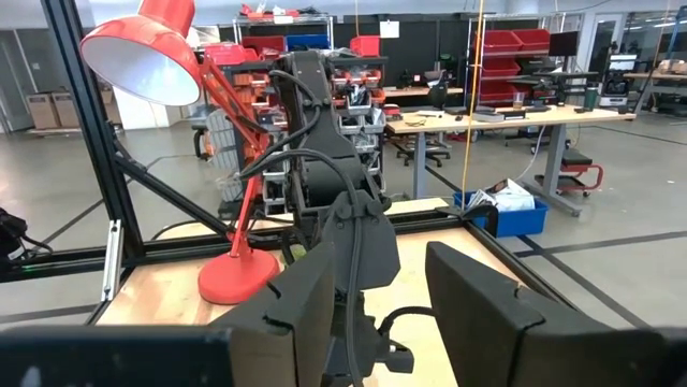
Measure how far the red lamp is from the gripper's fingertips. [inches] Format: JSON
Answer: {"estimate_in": 15.7}
